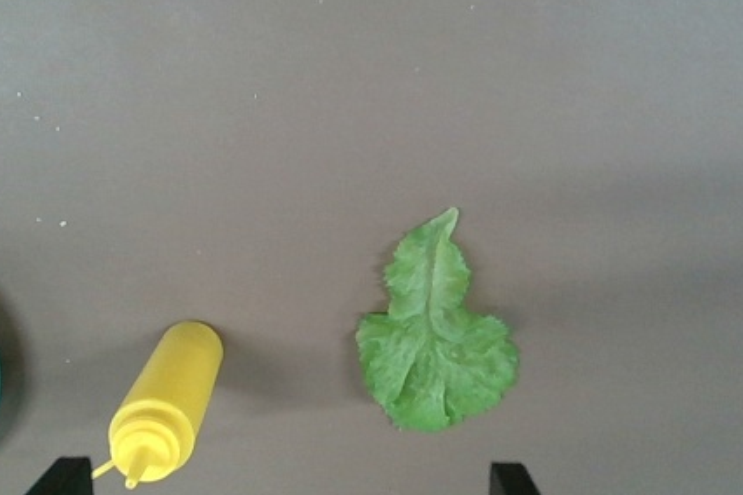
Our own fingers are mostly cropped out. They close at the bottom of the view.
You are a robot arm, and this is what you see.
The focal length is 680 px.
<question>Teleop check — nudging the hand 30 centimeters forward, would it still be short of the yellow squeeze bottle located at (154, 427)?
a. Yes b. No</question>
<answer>b</answer>
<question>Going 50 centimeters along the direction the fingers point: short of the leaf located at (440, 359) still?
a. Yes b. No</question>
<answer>b</answer>
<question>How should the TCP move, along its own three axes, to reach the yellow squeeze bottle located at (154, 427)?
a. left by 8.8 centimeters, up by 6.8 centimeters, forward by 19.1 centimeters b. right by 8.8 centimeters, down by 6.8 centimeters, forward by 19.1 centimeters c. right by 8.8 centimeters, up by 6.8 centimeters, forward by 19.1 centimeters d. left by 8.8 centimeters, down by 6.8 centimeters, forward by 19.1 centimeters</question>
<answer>d</answer>
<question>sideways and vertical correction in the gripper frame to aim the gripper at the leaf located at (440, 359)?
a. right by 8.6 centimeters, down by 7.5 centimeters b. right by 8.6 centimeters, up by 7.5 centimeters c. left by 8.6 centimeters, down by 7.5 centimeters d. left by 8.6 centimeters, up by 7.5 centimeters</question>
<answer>a</answer>
